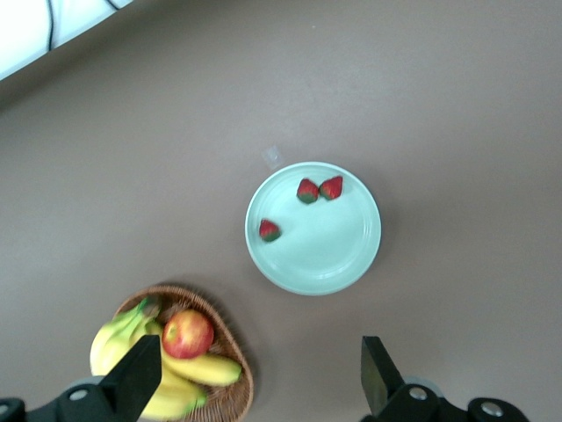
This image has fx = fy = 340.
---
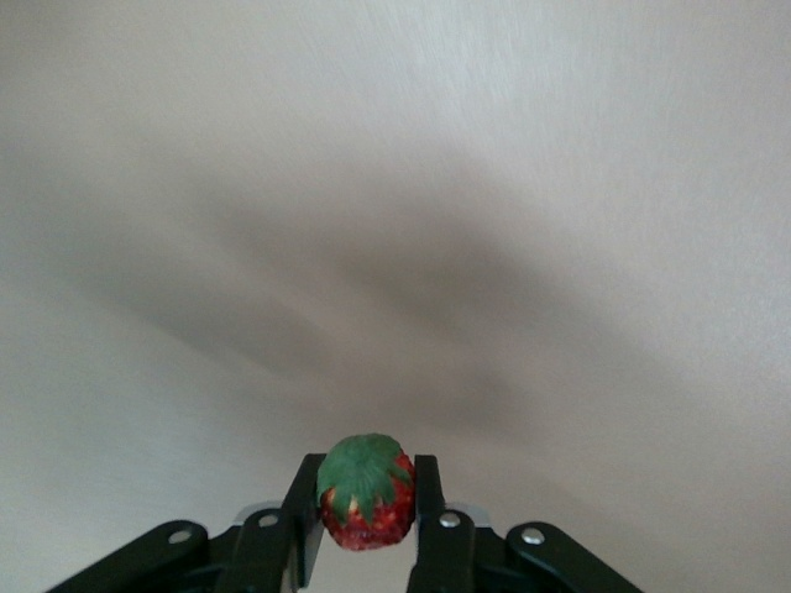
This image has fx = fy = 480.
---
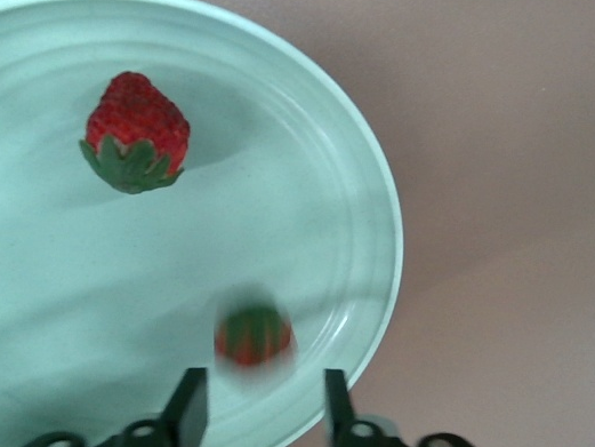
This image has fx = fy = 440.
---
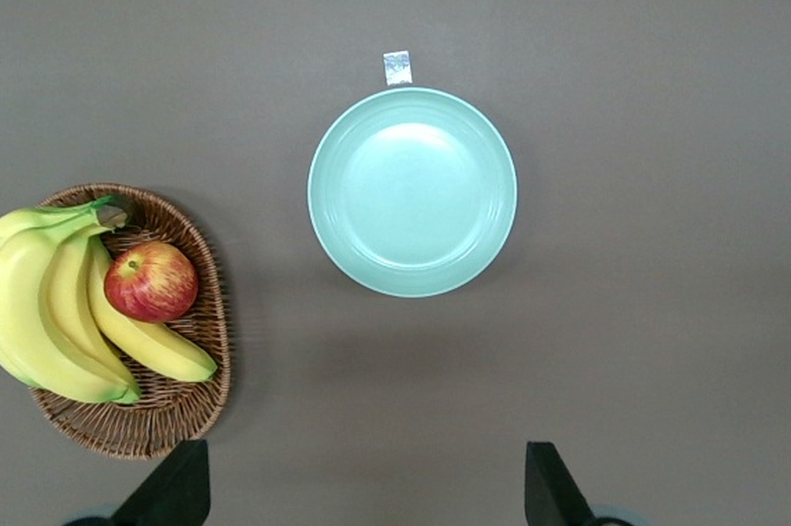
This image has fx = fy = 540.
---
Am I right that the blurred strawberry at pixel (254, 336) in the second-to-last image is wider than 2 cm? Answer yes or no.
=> Yes
